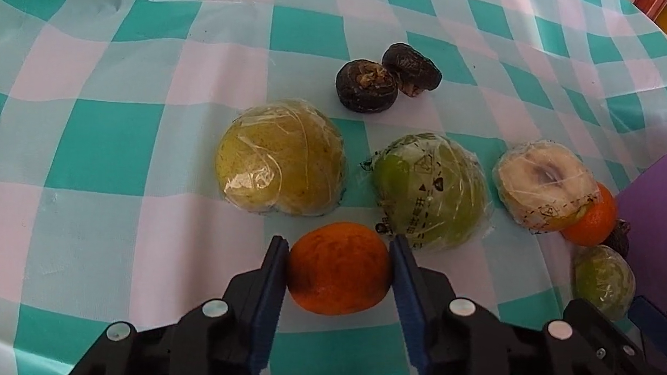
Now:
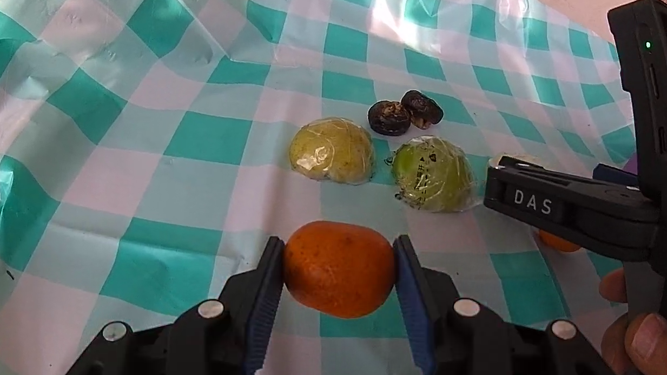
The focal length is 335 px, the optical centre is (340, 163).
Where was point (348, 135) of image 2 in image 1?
[304, 144]
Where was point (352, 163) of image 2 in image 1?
[311, 191]
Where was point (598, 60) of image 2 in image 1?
[607, 9]
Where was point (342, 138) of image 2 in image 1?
[294, 151]
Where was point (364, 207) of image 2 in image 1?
hidden
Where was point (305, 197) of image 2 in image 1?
[241, 243]
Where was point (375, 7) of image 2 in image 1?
out of view
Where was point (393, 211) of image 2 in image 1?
hidden
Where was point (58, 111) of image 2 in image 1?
out of view
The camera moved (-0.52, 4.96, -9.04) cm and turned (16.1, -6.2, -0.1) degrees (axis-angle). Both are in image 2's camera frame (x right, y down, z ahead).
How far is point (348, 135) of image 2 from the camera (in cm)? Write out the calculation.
In image 1: (304, 144)
Lens distortion: small
Corrected for the turn = (304, 144) rotated by (-16.1, 6.2, 0.1) degrees = (340, 239)
Disparity in y = 239 - 135 = 104 px
Pixels from centre = 239 - 163 = 76 px
Depth = (focal length · move down - pixels from centre · move ahead) / disparity = (335 · 4.96 - 76 · (-9.04)) / 104 = (1661.6 - (-687.04)) / 104 = 2348.64 / 104 = 22.6 cm
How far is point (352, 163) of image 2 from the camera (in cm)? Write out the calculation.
In image 1: (311, 191)
Lens distortion: small
Corrected for the turn = (311, 191) rotated by (-16.1, 6.2, 0.1) degrees = (347, 291)
Disparity in y = 291 - 163 = 128 px
Pixels from centre = 291 - 163 = 128 px
Depth = (focal length · move down - pixels from centre · move ahead) / disparity = (335 · 4.96 - 128 · (-9.04)) / 128 = (1661.6 - (-1157.12)) / 128 = 2818.72 / 128 = 22.0 cm
